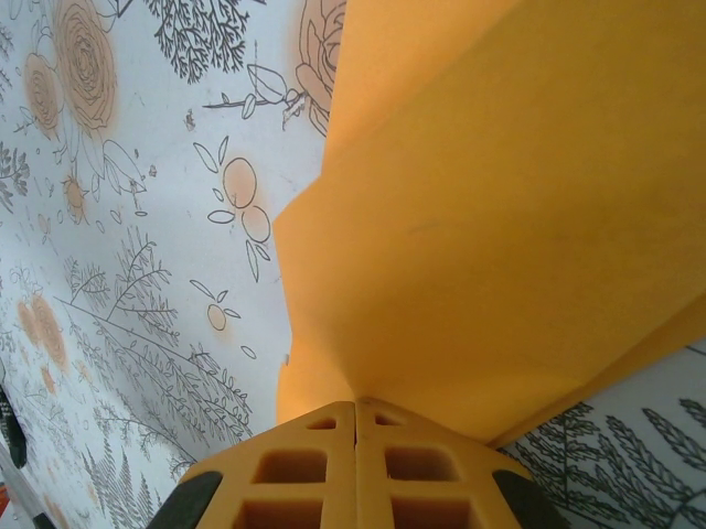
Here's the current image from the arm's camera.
real distance the paper at pixel <496, 220> to point <334, 305> (centimetres):
3.8
point <532, 352> depth from viewpoint (centimetres):
6.4
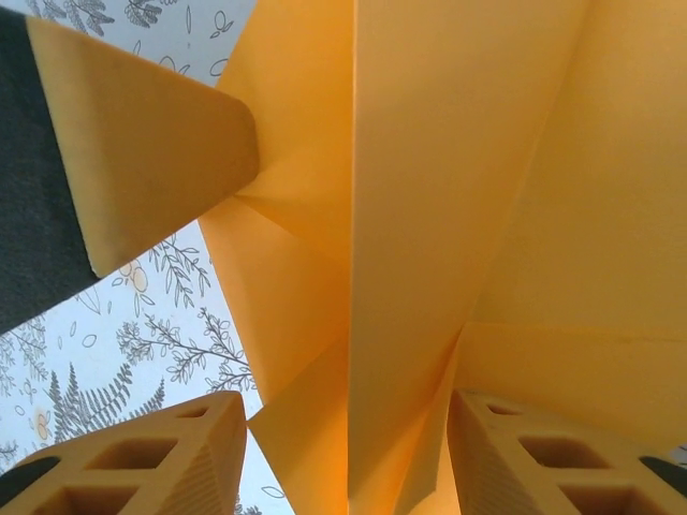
real distance point <647, 281> to point <667, 273> (centimetres):
0.3
point <44, 62> depth from viewpoint (centimetres):
5.5
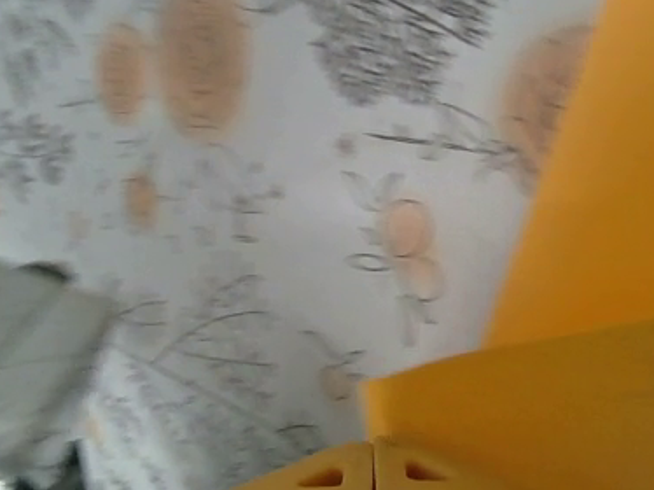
real distance point <84, 20> to point <424, 357> (centimetres):
15.6
point <0, 20> depth from viewpoint (centimetres):
26.8
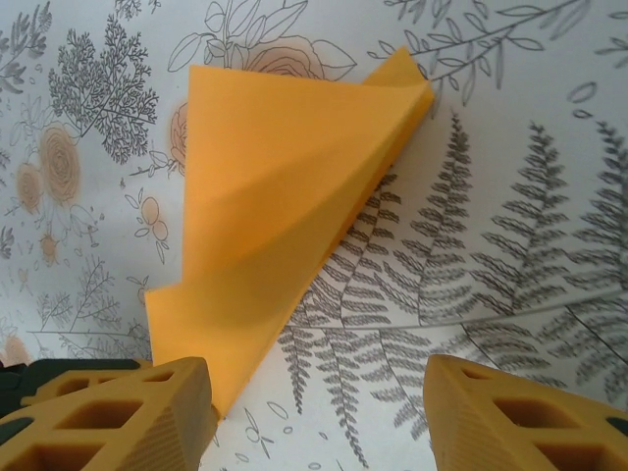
real distance point <77, 38> to the plane at pixel <285, 196> (centimetres):
14.0
the plane at pixel <285, 196> depth from viewpoint (centimetres):
11.8
